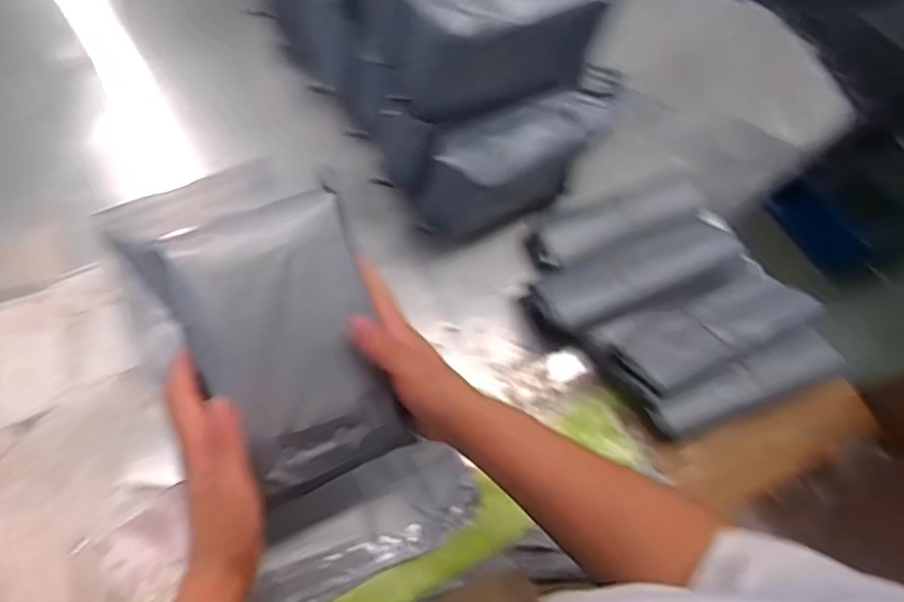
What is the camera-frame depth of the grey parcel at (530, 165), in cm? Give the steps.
Edges: (412, 207), (613, 114)
Physical span parallel to the image plane ≈ 23.9 cm
Span in the image = √((613 − 412)² + (207 − 114)²) = 221 px
Focal length ≈ 650 px
Distance from the camera = focal length × physical span / span in the image = 650 × 23.9 / 221 = 70.3 cm
